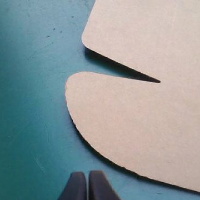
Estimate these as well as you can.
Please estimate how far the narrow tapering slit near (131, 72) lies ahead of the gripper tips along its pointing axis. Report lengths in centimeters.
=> About 19.8 cm along the axis.
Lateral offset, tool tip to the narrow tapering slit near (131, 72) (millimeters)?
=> Something like 51 mm to the right.
